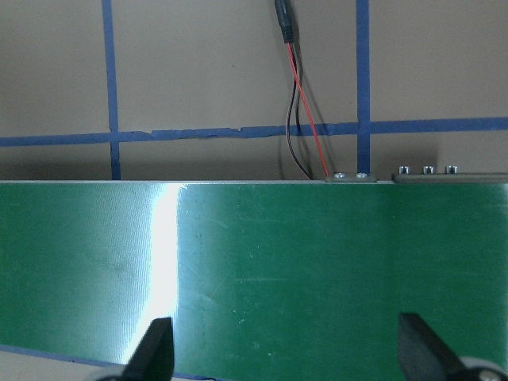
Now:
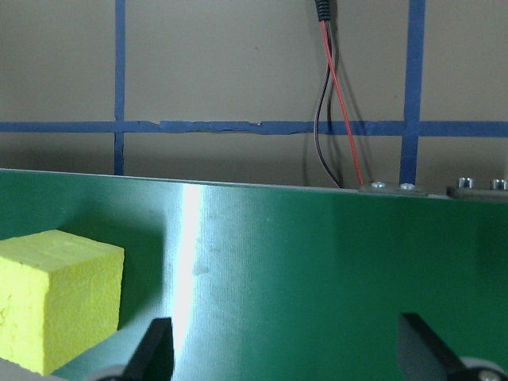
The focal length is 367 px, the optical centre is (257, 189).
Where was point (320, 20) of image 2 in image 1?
[285, 42]
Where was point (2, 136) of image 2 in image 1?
[2, 150]
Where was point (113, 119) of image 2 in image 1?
[108, 130]
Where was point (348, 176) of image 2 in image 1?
[316, 170]
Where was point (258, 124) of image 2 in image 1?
[238, 129]
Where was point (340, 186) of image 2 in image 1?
[310, 178]
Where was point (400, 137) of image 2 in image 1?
[356, 135]
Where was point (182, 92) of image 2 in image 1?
[170, 105]
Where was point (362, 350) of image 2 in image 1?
[333, 306]
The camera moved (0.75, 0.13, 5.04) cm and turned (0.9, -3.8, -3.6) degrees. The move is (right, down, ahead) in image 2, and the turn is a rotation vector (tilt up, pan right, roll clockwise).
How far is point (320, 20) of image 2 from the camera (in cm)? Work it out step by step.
In image 1: (285, 42)
Lens distortion: small
Corrected for the turn = (285, 42) rotated by (-0.9, 3.8, 3.6) degrees = (318, 50)
Parallax in y = 50 - 20 = 30 px
Pixels from centre = 50 - 189 = -139 px
Depth = (focal length * move down - pixels from centre * move ahead) / parallax = (367 * 0.13 - (-139) * 5.04) / 30 = (47.71 - (-700.56)) / 30 = 748.27 / 30 = 24.9 cm
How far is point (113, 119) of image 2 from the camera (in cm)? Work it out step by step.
In image 1: (108, 130)
Lens distortion: small
Corrected for the turn = (108, 130) rotated by (-0.9, 3.8, 3.6) degrees = (140, 129)
Parallax in x = 140 - 113 = 27 px
Pixels from centre = 140 - 257 = -117 px
Depth = (focal length * move right - pixels from centre * move ahead) / parallax = (367 * 0.75 - (-117) * 5.04) / 27 = (275.25 - (-589.68)) / 27 = 864.93 / 27 = 32.0 cm
